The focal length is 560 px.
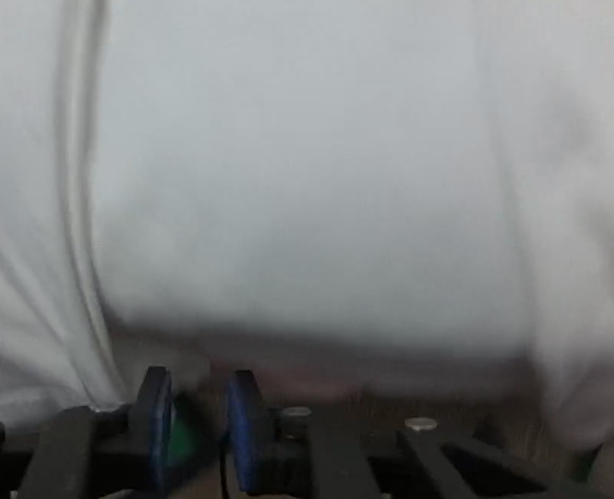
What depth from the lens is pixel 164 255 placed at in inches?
6.05

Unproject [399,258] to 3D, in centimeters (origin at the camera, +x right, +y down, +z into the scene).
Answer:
(2.2, 0.2, 13.3)

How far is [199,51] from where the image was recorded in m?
0.151

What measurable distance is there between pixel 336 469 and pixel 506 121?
8.6 cm

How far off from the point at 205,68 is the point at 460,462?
11.8 centimetres

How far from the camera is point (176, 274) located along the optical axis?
0.154m

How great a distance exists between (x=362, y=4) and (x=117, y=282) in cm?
10.4

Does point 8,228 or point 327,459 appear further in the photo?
point 8,228

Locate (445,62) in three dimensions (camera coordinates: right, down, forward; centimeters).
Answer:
(3.4, -4.4, 12.9)

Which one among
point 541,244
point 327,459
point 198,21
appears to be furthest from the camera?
point 198,21

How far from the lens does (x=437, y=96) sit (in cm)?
12.9

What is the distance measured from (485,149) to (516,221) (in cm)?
1.8

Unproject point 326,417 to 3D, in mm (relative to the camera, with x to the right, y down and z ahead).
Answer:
(4, 30, 99)

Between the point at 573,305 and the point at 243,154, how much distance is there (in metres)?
0.089

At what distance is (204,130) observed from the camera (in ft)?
0.487

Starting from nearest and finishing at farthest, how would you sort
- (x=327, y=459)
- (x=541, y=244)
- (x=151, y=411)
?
(x=327, y=459), (x=151, y=411), (x=541, y=244)

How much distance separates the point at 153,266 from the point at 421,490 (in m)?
0.104

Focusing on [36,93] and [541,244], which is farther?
[36,93]

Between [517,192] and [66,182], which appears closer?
[517,192]

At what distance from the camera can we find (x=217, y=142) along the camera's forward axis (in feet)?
0.482

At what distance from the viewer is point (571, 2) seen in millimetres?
119

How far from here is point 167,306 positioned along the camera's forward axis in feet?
0.517

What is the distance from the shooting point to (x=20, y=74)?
0.165m
